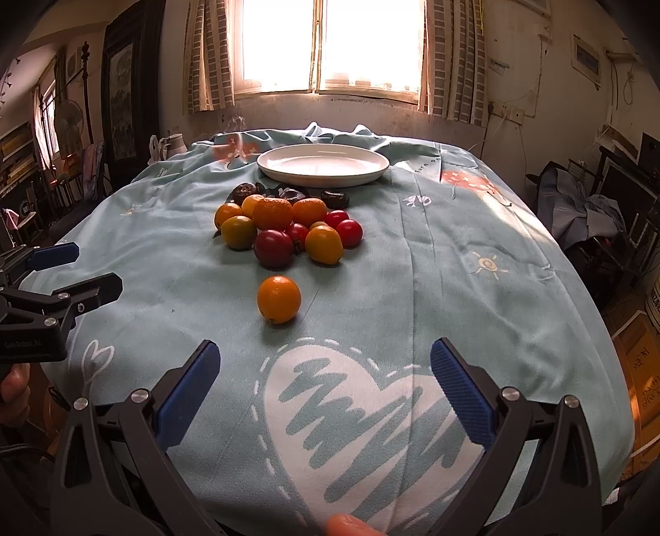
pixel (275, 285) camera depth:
19.1 centimeters
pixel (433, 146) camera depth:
68.7 centimeters
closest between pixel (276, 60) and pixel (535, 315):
pixel (535, 315)
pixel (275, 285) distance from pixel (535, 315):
25.2 centimeters
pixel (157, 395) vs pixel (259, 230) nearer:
pixel (157, 395)
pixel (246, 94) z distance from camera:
113.2 centimeters
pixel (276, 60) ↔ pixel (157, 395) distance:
150.9 centimeters
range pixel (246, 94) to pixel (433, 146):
108.7 centimeters
